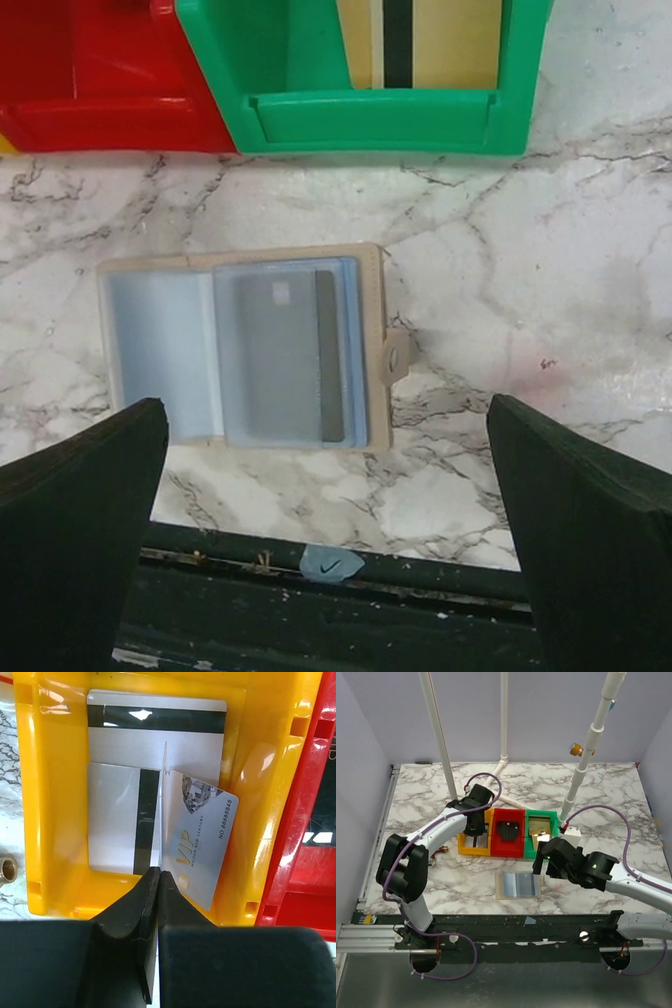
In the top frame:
From the camera, how far is the green tray seen at (373, 119) (millimeters)? -> 210
From the camera, how far is the grey credit card seen at (282, 350) (millimeters)? -> 275
From the camera, how far is the gold-tan card seen at (435, 36) (millimeters)? -> 230
From the camera, how far is the card holder seen at (161, 350) (millimeters)? -> 290
What is the lateral distance, with direction, from the gripper tips to the card holder seen at (161, 350) (millimeters)? -> left: 92
Is the arm lined up on the gold-tan card seen at (435, 36), give or take 36 millimetres? (Y/N) -> N
How far must the arm move sideways so the gripper is aligned with the green tray seen at (373, 119) (millimeters)? -> right: 17
Is the grey credit card seen at (282, 350) left or right of the robot hand? -> left
